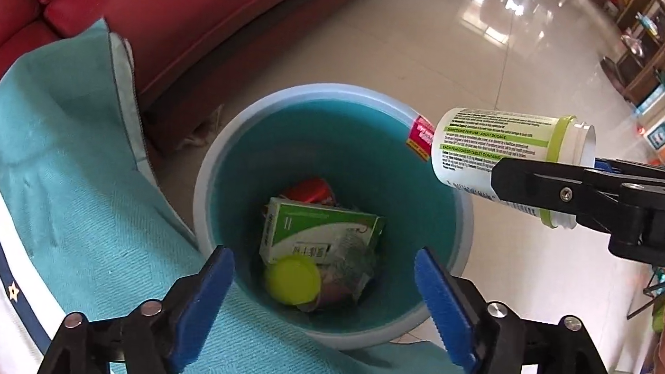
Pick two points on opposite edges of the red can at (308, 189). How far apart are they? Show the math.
True span: about 6.0 cm
Edge pixels: (287, 187), (333, 192)
Span in the image = sqrt((333 - 287)^2 + (192 - 187)^2) = 46 px
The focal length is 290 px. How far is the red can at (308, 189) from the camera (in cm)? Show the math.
Distance from the camera = focal length * true span / span in the image = 290 * 6.0 / 46 = 37.8 cm
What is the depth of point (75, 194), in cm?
14.8
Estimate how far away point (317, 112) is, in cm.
29.0
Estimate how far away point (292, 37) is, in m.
0.71
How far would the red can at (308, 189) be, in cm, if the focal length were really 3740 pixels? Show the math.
Distance from the camera = focal length * true span / span in the image = 3740 * 6.0 / 46 = 487.8 cm
